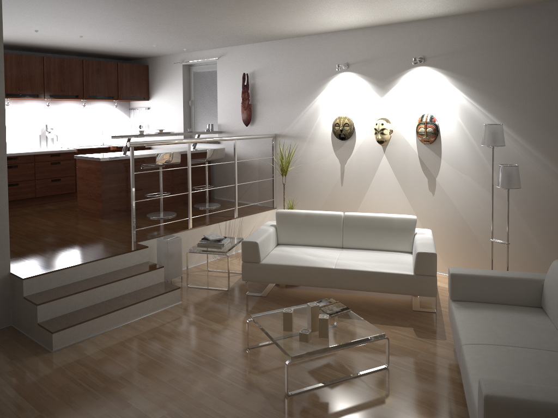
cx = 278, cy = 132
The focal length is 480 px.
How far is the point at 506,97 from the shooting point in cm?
475

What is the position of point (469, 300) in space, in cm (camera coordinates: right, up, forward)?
(140, -123, 350)

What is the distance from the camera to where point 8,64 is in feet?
22.2

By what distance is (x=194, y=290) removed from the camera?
4809 millimetres

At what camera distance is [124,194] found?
6.32 metres

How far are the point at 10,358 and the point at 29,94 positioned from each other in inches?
176

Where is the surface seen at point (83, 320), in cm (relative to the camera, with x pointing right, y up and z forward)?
(-155, -149, 379)

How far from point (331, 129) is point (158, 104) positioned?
3.66 metres

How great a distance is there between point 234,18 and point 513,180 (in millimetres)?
3135

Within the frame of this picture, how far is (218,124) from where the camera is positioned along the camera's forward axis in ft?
24.4

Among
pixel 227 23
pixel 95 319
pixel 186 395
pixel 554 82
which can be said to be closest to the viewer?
pixel 186 395

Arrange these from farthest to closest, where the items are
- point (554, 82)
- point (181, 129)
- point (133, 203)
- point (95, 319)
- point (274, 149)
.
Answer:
point (181, 129)
point (274, 149)
point (133, 203)
point (554, 82)
point (95, 319)

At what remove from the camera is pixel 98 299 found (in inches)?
163

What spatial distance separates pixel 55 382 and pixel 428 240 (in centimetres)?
321

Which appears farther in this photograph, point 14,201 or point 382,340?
point 14,201

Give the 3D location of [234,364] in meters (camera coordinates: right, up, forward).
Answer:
(-0.32, -1.65, 3.38)

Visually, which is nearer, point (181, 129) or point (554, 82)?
point (554, 82)

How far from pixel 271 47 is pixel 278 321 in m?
4.11

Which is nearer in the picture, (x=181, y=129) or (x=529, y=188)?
(x=529, y=188)

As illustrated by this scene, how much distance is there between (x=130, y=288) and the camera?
14.4 feet

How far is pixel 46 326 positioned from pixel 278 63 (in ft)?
13.9

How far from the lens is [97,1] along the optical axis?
4.28 meters

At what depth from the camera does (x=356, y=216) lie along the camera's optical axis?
16.1ft
